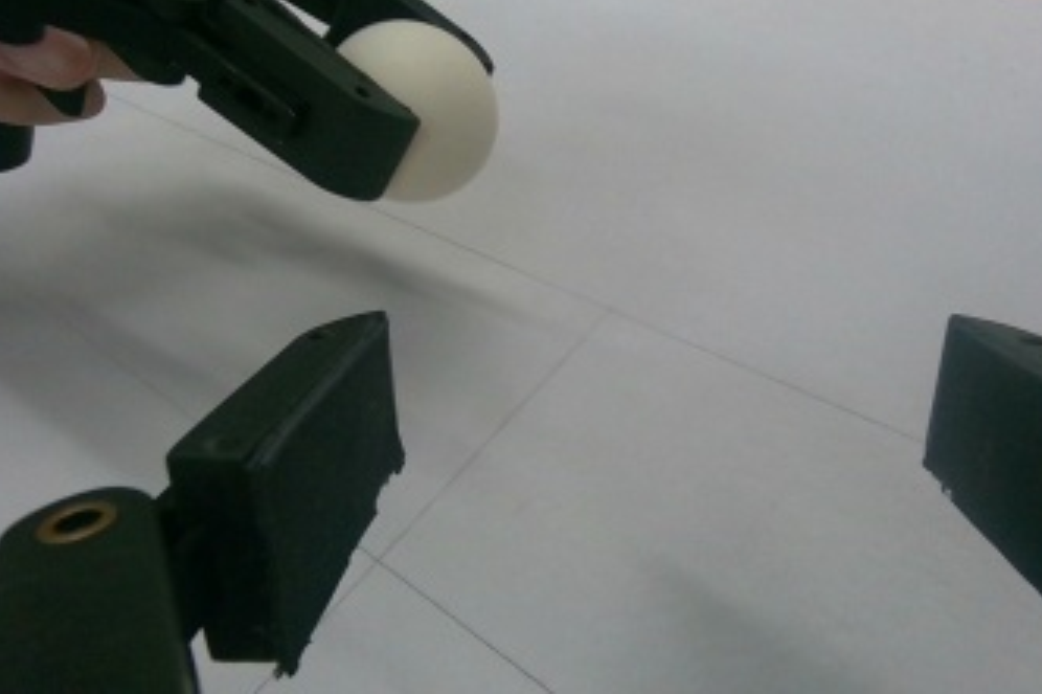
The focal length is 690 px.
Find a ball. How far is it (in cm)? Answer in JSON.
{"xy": [428, 89], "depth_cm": 14.8}
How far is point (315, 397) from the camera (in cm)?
7.3
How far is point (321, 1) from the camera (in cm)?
17.8
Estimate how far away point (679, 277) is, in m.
0.210
